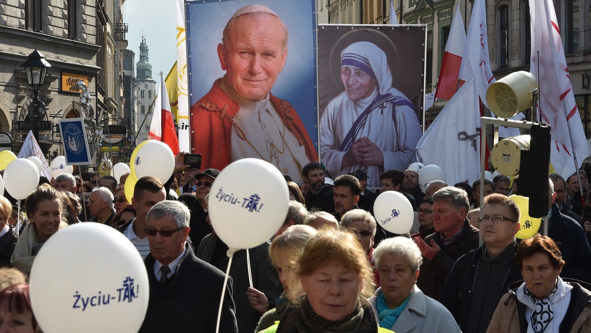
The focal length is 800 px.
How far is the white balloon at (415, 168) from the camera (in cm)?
1168.8
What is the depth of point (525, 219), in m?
6.414
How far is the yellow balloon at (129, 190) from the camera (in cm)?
910.2
